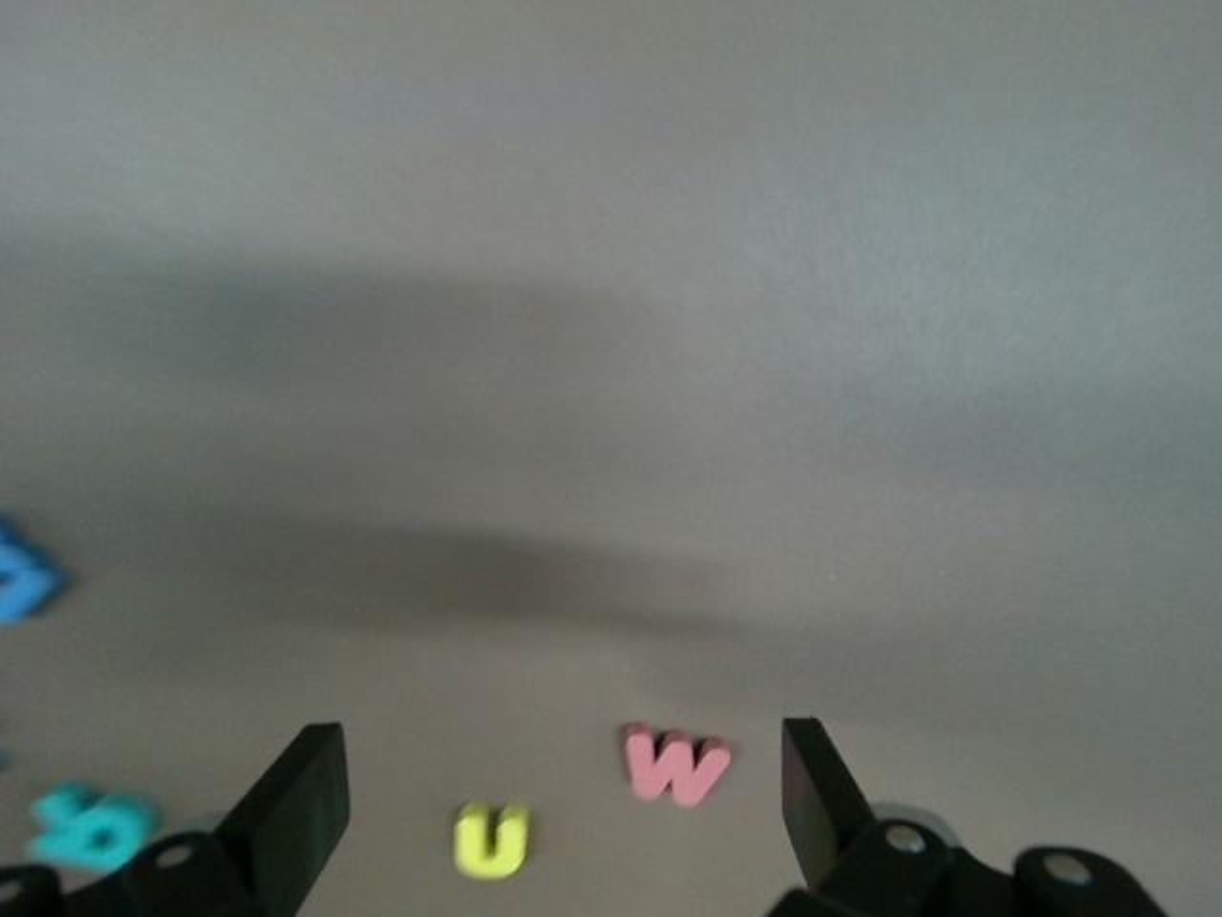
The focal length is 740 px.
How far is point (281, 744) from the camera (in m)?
0.256
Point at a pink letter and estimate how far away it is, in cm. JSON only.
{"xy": [676, 768], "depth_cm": 25.1}
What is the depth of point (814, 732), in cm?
14.0
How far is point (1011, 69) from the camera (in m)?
0.213
